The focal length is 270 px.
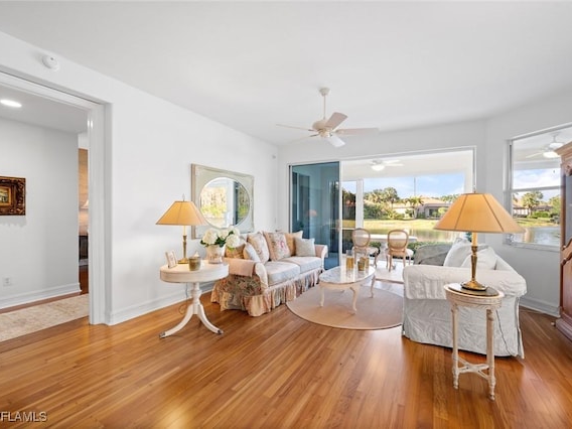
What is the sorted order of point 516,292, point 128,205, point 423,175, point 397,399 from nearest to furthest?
point 397,399 < point 516,292 < point 128,205 < point 423,175

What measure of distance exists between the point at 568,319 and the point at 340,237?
356 cm

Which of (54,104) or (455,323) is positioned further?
(54,104)

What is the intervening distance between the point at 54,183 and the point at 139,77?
8.14 ft

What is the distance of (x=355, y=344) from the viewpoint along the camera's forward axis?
2615 millimetres

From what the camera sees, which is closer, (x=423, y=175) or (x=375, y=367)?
(x=375, y=367)

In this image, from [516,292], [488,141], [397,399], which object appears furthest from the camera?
[488,141]

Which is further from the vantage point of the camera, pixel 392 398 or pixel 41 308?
pixel 41 308

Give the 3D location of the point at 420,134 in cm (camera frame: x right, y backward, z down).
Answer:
(249, -476, -148)

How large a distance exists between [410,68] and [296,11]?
1.47 meters

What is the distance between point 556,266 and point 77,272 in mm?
7094

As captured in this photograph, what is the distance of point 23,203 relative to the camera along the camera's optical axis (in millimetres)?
3993

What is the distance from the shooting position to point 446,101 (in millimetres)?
3557

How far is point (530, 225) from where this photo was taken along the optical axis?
3693mm

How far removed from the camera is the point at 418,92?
3317 millimetres

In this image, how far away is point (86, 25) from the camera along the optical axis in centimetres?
230

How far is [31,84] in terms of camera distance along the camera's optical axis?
2.72 meters

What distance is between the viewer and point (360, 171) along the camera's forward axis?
824 centimetres

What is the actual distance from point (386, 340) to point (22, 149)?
17.9 ft

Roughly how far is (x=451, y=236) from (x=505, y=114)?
408 cm

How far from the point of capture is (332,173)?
5742 mm

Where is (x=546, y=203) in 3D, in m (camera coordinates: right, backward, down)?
(3.67, -3.53, -0.15)

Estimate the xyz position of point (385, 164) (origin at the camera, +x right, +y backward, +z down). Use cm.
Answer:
(294, -765, -147)
